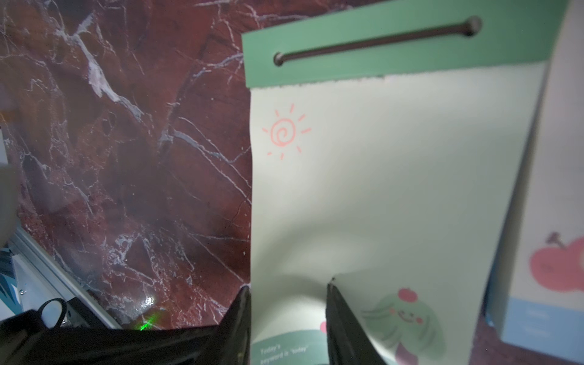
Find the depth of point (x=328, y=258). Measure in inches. 3.6 in
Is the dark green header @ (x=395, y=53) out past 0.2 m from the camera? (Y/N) N
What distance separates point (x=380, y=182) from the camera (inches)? 3.1 in
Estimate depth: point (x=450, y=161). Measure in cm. 6.7 cm
